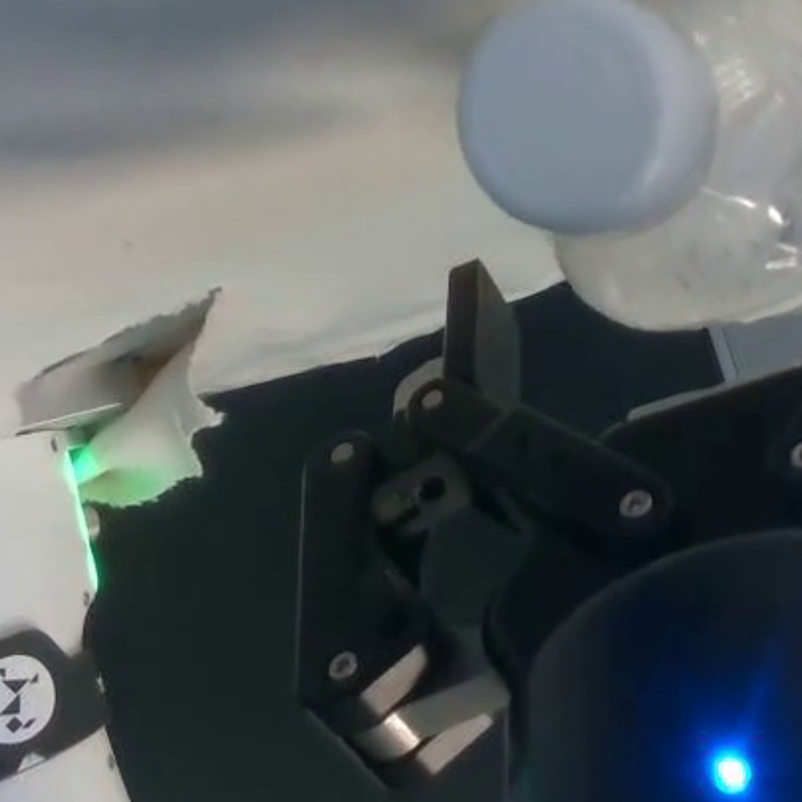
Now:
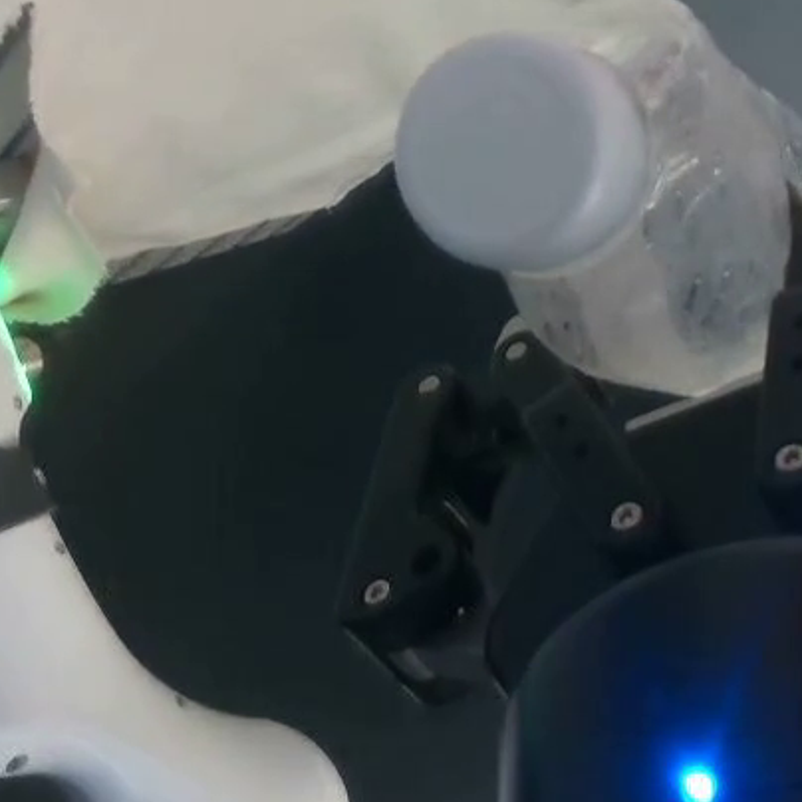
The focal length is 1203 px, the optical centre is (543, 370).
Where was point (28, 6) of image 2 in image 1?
[216, 290]
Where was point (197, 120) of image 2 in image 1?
[308, 325]
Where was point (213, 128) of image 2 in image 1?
[317, 326]
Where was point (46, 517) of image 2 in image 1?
[102, 730]
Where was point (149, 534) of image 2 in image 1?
[151, 667]
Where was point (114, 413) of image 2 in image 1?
[134, 539]
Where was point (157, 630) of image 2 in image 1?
[145, 768]
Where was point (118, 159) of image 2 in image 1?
[221, 353]
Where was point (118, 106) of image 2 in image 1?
[247, 328]
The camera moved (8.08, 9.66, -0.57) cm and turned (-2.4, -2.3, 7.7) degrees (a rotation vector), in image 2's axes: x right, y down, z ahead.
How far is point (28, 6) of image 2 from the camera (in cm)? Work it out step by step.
In image 1: (216, 290)
Lens distortion: small
With the camera's turn undone = (216, 290) rotated by (2.4, 2.3, -7.7) degrees = (255, 282)
Parallax in y = 282 - 6 = 276 px
Pixels from centre = 282 - 370 = -88 px
Depth = (focal length * move down - pixels from centre * move ahead) / parallax = (1203 * 9.66 - (-88) * (-0.57)) / 276 = (11620.98 - 50.16) / 276 = 11570.82 / 276 = 41.9 cm
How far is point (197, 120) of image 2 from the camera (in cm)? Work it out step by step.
In image 1: (308, 325)
Lens distortion: small
With the camera's turn undone = (308, 325) rotated by (2.4, 2.3, -7.7) degrees = (350, 304)
Parallax in y = 304 - 120 = 184 px
Pixels from centre = 304 - 370 = -66 px
Depth = (focal length * move down - pixels from centre * move ahead) / parallax = (1203 * 9.66 - (-66) * (-0.57)) / 184 = (11620.98 - 37.62) / 184 = 11583.36 / 184 = 63.0 cm
